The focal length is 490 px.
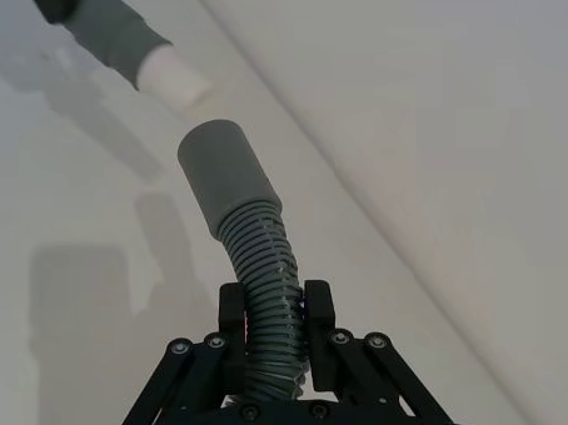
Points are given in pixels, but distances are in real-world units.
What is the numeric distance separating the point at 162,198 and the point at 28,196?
0.261ft

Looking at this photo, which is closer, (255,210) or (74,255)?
(255,210)

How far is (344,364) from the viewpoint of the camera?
5.63 inches

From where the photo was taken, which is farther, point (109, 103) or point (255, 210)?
point (109, 103)

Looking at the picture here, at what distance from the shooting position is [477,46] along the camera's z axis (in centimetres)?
34.7

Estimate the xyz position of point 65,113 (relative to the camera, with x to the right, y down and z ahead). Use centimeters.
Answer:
(-14.3, -6.5, 31.7)

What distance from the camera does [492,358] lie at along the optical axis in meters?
0.379

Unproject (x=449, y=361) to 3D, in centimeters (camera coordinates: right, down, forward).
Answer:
(11.8, 10.7, 35.1)

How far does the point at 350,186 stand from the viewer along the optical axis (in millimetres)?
409

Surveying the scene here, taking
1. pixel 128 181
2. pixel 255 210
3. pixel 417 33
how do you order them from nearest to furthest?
pixel 255 210
pixel 128 181
pixel 417 33

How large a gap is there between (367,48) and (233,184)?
0.275 m

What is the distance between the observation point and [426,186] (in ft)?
1.337

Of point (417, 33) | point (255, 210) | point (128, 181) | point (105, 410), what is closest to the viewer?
point (255, 210)

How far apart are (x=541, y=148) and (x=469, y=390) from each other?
0.173 m

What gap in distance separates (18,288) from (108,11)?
14.4cm

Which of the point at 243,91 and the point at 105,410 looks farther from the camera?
the point at 243,91

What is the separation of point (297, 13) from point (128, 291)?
0.293 m

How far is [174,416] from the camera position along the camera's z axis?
0.115m

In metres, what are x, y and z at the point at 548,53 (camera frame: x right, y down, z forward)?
(0.163, -0.098, 0.319)

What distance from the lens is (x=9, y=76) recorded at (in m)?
0.312

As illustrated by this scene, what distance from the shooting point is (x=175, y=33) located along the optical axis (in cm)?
41.9

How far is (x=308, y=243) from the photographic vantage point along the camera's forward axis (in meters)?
0.353

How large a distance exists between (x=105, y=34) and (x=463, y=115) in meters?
0.266
